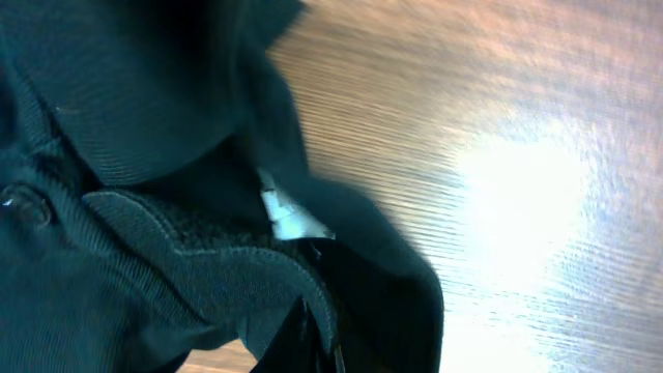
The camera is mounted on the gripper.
**Question:** State the distance between the gripper fingertips and the black garment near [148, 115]. Round it.
**Answer:** 0.11 meters.

